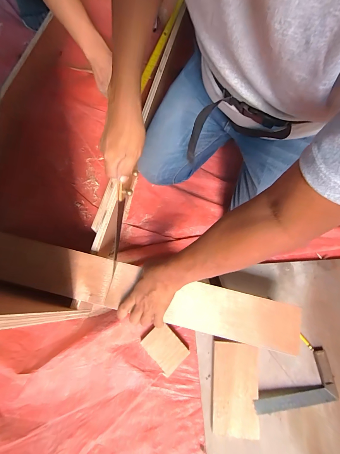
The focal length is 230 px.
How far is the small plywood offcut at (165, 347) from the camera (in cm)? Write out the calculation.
Endpoints: (150, 331), (179, 365)
True size ≈ 11.1 cm
Apparent size = √((179 − 150)² + (365 − 331)²) = 45 px
Depth = focal length × true size ÷ apparent size = 230 × 11.1 ÷ 45 = 56.7 cm
